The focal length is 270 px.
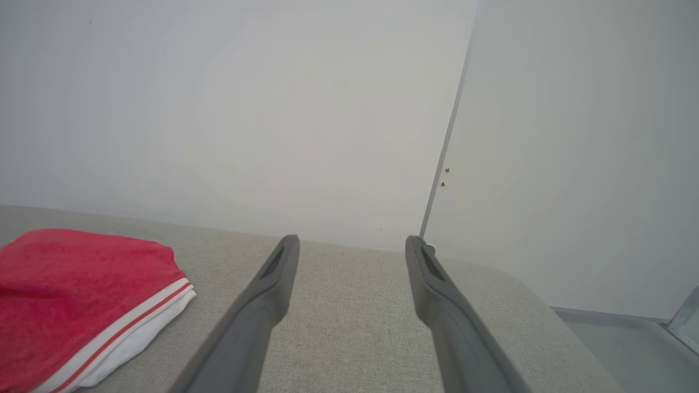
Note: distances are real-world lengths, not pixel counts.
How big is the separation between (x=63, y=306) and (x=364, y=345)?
25.9 cm

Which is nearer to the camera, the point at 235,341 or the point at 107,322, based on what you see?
the point at 235,341

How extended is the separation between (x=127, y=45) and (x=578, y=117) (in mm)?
995

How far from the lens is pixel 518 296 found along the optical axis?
1.385 ft

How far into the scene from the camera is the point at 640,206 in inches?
26.80

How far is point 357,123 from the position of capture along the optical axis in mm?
586

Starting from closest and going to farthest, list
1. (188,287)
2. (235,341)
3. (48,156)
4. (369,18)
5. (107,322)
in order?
(235,341)
(107,322)
(188,287)
(369,18)
(48,156)

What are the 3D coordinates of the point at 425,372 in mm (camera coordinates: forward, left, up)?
(261, -74, -170)

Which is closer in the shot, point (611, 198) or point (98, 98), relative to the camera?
point (98, 98)

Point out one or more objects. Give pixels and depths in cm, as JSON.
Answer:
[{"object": "garment", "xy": [82, 295], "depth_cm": 20.9}]

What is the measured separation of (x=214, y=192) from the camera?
0.636 m

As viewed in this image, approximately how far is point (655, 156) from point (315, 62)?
0.852 metres

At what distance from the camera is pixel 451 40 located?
52.5cm

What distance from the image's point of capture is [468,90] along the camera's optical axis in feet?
1.961

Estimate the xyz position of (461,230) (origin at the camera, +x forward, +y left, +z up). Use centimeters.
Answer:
(72.5, -29.9, -9.0)

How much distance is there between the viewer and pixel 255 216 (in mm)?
656

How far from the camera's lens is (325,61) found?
1.775 feet

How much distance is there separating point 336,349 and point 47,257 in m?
0.264
